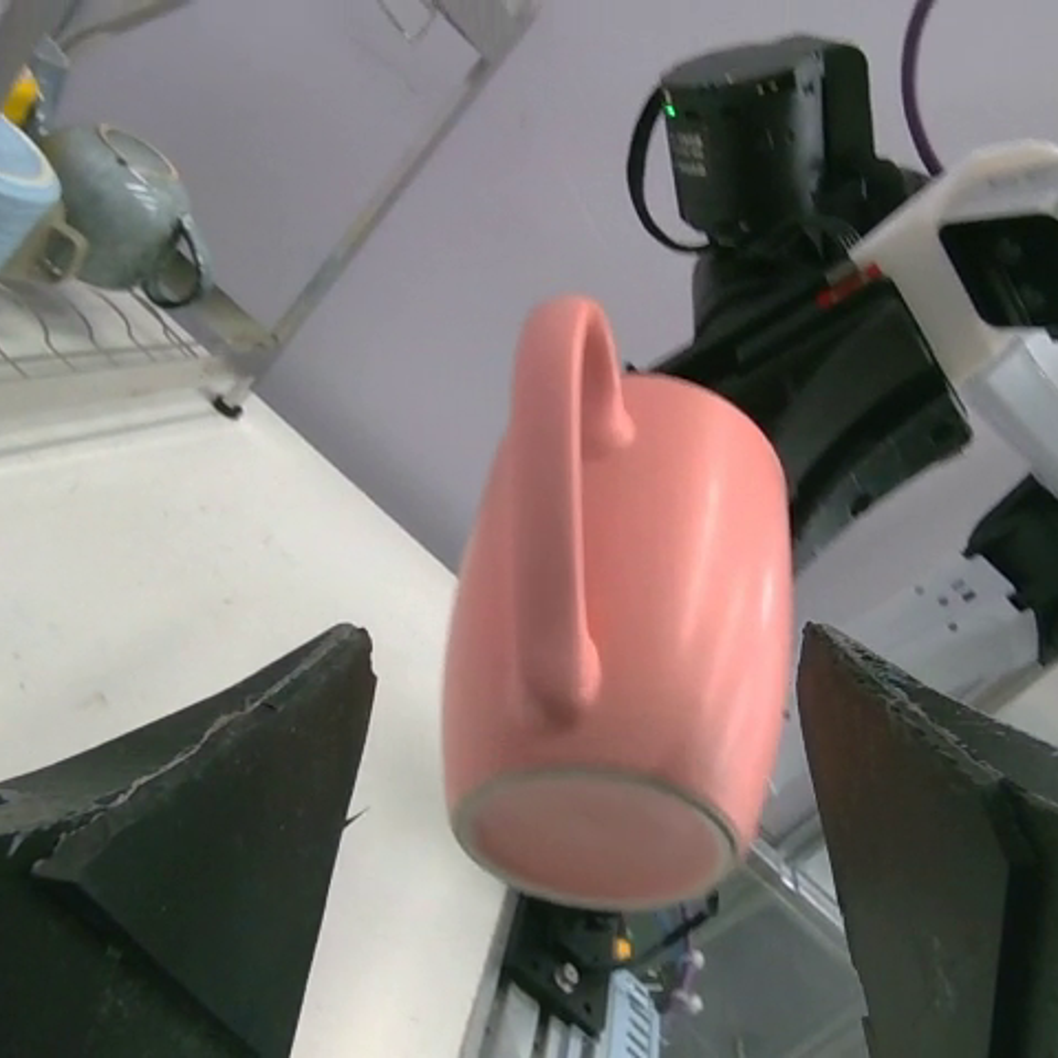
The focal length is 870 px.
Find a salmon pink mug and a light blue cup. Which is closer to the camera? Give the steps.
Salmon pink mug: pixel (618, 666), depth ≈ 15.6 cm
Light blue cup: pixel (5, 186), depth ≈ 42.4 cm
Depths: 15.6 < 42.4
Answer: salmon pink mug
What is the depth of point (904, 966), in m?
0.097
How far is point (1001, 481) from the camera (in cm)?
73.7
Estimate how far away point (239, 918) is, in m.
0.092
